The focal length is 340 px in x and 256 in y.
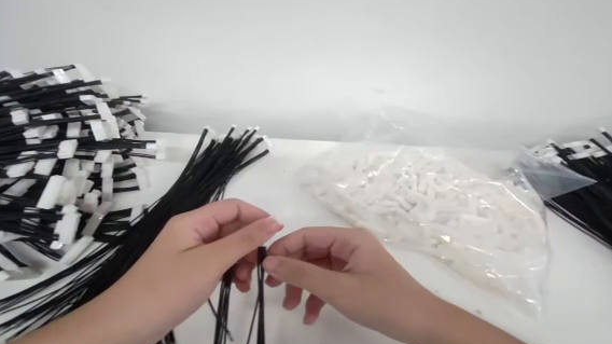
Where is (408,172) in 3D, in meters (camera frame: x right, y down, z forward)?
(0.132, 0.000, 0.444)

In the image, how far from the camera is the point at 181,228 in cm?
22.1

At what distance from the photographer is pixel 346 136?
0.476 metres

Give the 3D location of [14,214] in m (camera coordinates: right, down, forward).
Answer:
(-0.234, 0.044, 0.279)

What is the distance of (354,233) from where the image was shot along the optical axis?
0.809 feet

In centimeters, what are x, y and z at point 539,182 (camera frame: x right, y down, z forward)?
(27.9, 1.4, 41.1)

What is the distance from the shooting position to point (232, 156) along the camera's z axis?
42.3 centimetres

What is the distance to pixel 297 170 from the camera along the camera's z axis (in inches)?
16.59

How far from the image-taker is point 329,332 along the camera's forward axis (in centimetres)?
28.7

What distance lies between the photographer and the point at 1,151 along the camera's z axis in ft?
0.875

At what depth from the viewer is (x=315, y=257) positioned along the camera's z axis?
270 millimetres

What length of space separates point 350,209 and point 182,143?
257 mm

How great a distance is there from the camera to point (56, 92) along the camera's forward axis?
0.315 meters
